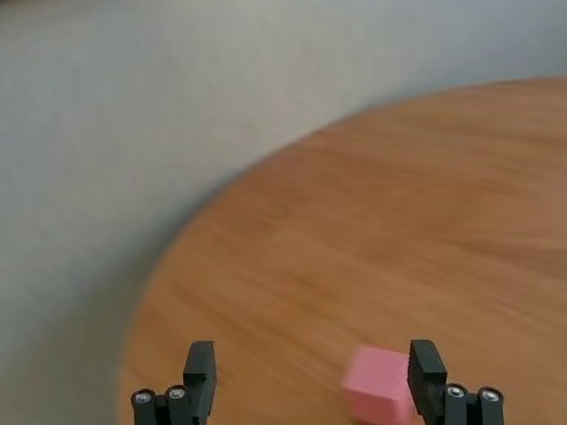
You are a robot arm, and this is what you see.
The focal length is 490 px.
Query: Tell me the distance from the viewpoint to pixel (267,80). Use cm.
Result: The distance between the camera and pixel (267,80) comes out to 54.2 cm.
Query: which one closer to camera, pixel (496,261) or pixel (540,146)?
Result: Of the two, pixel (496,261) and pixel (540,146), the one nearest the camera is pixel (496,261).
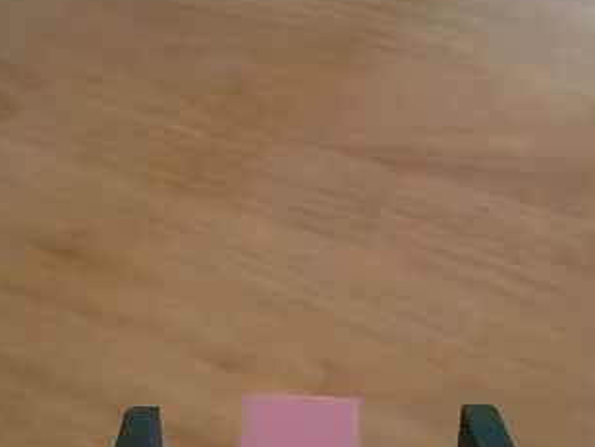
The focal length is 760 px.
Query: Tell me the distance from the viewpoint to pixel (538,95). Use cm.
Result: The distance between the camera and pixel (538,95) comes out to 33.3 cm.
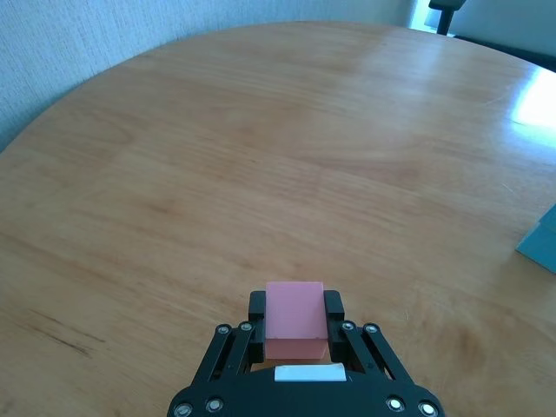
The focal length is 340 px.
Query: Tell me the distance from the viewpoint to pixel (183,149). Use cm.
Result: The distance between the camera and pixel (183,149) comes out to 29.5 cm.
